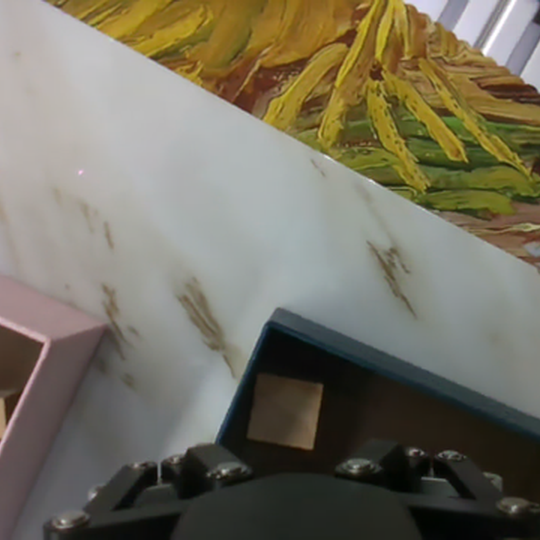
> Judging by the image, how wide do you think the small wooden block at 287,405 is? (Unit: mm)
About 30 millimetres
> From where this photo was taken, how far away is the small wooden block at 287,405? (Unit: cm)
About 30.5 centimetres
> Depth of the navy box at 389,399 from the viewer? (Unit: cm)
About 33.4 centimetres
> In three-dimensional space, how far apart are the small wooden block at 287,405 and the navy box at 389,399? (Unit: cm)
About 5.8 centimetres
